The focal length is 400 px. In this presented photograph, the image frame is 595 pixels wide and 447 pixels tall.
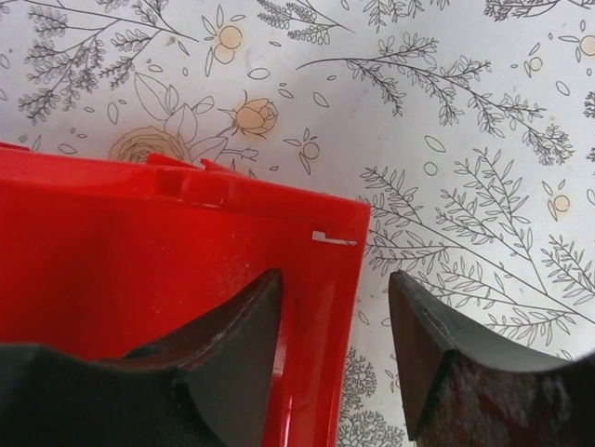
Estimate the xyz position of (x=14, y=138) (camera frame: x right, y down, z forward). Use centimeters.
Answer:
(-13.3, -4.0, 20.2)

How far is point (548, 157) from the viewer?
173 mm

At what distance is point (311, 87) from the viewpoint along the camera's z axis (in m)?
0.185

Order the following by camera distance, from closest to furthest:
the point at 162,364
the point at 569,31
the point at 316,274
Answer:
the point at 162,364, the point at 316,274, the point at 569,31

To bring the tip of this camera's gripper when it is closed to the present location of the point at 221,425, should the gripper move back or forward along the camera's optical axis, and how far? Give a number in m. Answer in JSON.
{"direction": "back", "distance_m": 0.072}

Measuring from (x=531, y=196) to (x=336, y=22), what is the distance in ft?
0.392

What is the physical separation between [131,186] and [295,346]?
3.22 inches

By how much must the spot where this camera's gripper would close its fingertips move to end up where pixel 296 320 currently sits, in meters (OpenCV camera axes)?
(-0.014, 0.016, 0.003)

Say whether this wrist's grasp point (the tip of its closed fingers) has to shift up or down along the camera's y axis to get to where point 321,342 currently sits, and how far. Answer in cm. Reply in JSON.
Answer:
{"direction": "down", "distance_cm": 2.3}

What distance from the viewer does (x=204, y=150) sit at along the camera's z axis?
0.628ft

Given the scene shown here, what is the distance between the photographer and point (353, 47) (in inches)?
7.17

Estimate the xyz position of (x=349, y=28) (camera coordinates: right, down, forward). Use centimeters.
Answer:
(2.4, -8.9, 18.2)

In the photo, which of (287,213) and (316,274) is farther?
(316,274)

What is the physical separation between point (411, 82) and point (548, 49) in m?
0.064

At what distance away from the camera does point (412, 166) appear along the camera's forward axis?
180 mm

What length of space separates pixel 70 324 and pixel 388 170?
161 mm

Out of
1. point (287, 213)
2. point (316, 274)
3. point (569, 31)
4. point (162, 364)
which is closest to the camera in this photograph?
point (162, 364)

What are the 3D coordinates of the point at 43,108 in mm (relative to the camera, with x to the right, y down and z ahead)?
(-119, -54, 200)

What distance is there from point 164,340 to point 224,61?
0.143 m

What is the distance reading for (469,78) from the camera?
0.176 m

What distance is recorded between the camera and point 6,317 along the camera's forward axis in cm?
19.4

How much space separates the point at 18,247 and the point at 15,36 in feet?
0.324

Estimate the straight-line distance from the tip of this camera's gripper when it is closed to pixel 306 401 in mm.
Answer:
48

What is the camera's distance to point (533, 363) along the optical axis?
0.192 ft

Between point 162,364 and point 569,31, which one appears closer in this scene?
point 162,364

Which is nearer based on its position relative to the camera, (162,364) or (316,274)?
(162,364)

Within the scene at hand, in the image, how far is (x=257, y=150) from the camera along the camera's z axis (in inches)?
7.43
